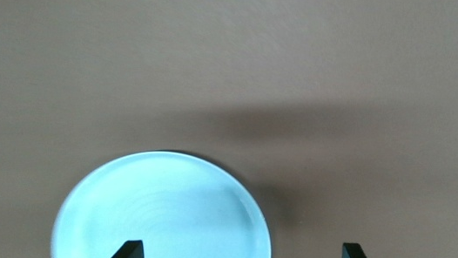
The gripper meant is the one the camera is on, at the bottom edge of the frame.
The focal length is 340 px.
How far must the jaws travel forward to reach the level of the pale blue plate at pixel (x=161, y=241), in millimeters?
Around 134 millimeters forward.
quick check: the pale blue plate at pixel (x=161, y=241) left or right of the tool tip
Easy: left.
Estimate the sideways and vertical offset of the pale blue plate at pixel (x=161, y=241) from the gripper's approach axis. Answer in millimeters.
It's 85 millimeters left and 57 millimeters down.
